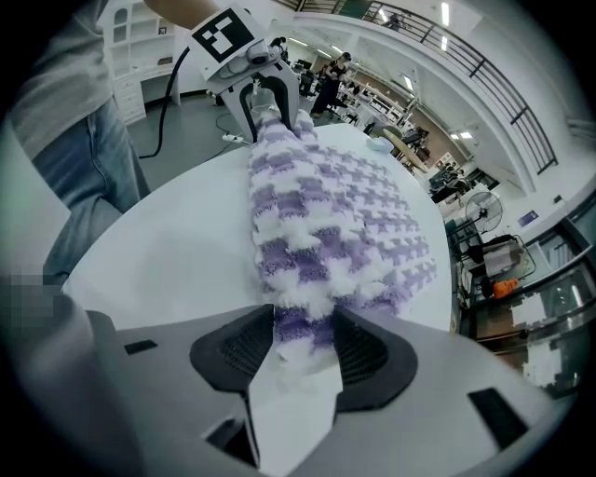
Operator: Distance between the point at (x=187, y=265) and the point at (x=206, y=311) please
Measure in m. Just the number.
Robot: 0.053
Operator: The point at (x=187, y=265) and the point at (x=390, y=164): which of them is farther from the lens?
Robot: point at (x=390, y=164)
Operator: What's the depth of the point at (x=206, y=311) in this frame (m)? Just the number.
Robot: 0.118
